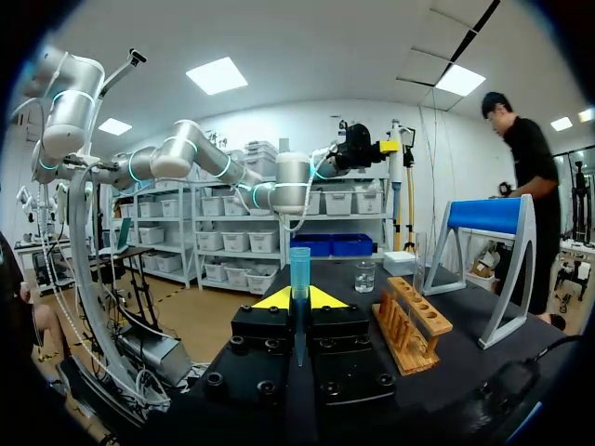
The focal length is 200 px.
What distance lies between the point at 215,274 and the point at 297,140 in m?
2.07

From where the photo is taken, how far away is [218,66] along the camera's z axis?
1.55m

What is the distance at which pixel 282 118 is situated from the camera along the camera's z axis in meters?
2.58

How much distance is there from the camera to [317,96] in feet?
7.99

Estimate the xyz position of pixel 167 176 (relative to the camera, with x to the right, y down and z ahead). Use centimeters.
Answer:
(-41.4, -12.6, 49.5)

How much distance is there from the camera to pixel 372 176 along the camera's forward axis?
191.1 cm

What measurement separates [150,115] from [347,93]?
3200mm

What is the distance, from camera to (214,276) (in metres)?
2.24

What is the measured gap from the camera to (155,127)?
2683 millimetres

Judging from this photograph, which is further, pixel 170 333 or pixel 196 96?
pixel 196 96

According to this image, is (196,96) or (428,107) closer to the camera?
(196,96)

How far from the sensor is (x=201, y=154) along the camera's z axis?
584mm

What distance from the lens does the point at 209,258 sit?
2.53 m

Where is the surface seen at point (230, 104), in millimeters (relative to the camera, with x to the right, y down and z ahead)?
(-1094, -1723, 2508)

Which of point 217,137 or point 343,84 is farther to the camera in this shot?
point 217,137

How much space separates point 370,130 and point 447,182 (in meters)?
1.41

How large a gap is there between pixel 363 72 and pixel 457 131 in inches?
75.09

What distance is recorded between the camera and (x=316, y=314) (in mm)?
86

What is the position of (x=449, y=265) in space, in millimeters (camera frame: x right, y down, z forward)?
(2261, 739, 2304)

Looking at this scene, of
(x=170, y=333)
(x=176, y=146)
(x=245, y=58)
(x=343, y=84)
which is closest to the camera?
(x=176, y=146)

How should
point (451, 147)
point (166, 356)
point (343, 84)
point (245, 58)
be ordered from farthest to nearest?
1. point (451, 147)
2. point (343, 84)
3. point (245, 58)
4. point (166, 356)

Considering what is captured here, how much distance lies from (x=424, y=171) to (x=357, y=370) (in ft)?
9.63

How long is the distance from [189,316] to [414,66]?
365.3 cm
